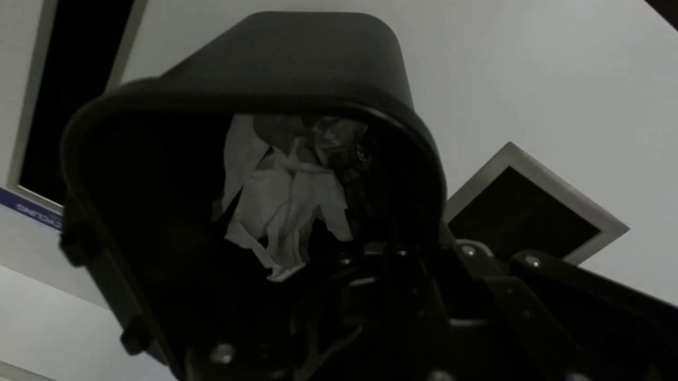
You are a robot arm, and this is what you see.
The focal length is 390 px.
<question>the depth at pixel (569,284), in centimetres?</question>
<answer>10.9</answer>
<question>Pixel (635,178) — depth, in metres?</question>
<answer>0.347</answer>
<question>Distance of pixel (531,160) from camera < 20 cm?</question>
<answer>No</answer>
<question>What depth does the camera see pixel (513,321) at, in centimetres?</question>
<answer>8.8</answer>
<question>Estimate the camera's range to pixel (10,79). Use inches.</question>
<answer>13.8</answer>
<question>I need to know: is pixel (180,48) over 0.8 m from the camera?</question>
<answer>No</answer>
